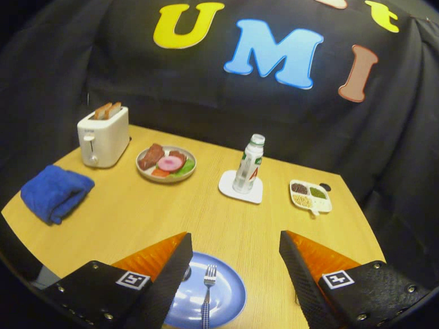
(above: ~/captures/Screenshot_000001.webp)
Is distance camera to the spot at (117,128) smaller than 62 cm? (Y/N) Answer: Y
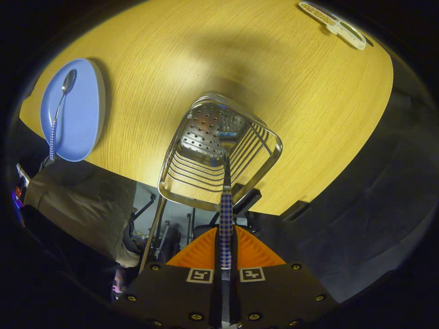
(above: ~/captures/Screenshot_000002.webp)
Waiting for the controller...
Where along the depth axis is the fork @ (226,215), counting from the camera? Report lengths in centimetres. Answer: 12.7 cm
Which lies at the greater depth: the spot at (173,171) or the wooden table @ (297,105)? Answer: the spot at (173,171)
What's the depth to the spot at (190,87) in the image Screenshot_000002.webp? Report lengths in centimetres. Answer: 16.1 cm
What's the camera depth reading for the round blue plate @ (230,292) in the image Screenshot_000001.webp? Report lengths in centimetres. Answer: 24.4 cm
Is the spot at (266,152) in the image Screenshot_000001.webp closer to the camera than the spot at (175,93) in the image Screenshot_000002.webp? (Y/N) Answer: N
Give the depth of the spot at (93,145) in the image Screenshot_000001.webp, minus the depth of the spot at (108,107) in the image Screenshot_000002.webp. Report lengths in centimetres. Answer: 26.4 cm
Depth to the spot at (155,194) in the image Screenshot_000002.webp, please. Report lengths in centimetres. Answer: 122.4 cm
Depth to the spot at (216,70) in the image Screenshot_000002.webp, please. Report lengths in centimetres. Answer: 14.7 cm
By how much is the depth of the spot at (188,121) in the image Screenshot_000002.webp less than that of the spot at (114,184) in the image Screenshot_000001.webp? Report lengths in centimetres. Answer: 26.4 cm
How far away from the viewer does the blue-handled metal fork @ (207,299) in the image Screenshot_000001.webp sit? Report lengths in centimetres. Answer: 22.8 cm
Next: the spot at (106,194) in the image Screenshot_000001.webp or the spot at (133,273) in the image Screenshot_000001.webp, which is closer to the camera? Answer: the spot at (133,273) in the image Screenshot_000001.webp
